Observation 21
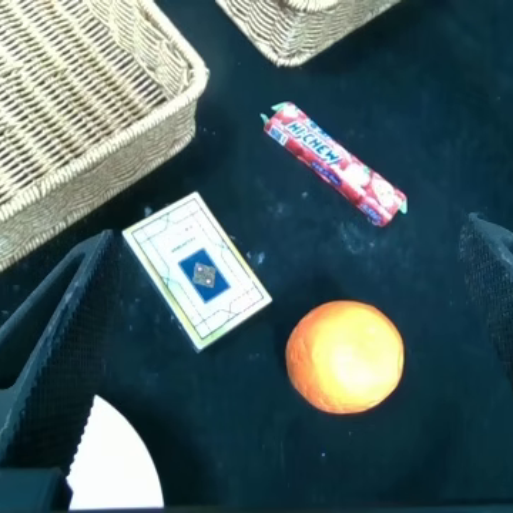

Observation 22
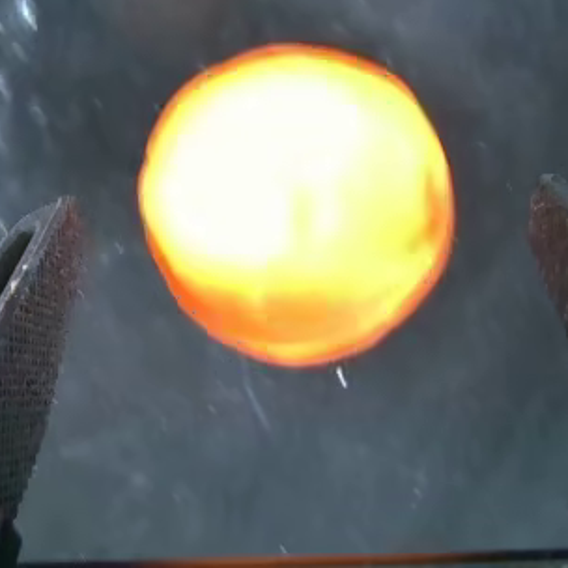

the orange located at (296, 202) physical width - 6 cm
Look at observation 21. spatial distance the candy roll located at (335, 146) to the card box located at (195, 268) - 15 cm
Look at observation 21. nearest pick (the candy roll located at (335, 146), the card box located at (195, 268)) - the card box
